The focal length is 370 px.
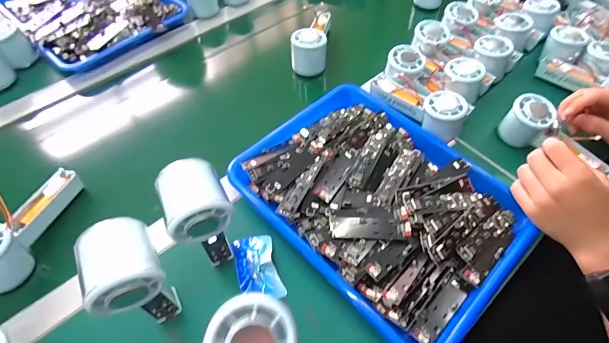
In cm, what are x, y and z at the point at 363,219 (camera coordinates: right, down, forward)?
(7.0, 5.6, 43.4)

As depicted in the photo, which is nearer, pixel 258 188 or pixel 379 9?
pixel 258 188

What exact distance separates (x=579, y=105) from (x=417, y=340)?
0.365m

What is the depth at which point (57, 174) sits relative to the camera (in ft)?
1.601

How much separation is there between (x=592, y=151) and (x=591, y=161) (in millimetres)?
17

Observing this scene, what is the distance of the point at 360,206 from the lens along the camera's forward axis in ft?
1.475

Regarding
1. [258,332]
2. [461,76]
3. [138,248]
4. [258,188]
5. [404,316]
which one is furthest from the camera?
[461,76]

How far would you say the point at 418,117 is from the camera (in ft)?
1.757

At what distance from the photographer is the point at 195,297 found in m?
0.430

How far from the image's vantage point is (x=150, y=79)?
1238 mm

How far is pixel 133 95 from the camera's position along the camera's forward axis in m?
1.264

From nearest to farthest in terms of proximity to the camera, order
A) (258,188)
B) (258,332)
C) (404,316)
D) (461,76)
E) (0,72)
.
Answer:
1. (258,332)
2. (404,316)
3. (258,188)
4. (461,76)
5. (0,72)

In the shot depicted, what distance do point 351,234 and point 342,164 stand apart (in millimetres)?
102

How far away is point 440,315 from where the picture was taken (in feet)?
1.295

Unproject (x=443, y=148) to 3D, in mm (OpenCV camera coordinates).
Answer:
(192, -31, 503)

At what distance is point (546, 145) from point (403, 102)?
0.657 ft

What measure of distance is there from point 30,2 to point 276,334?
85.5 cm

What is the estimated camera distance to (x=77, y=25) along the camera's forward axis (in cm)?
64.6

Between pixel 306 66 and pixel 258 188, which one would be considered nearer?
pixel 258 188

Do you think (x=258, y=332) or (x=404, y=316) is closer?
(x=258, y=332)

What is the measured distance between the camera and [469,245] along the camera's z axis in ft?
1.370

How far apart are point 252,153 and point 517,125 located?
1.204 ft

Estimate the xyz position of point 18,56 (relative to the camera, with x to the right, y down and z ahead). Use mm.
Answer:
(-477, -193, 636)
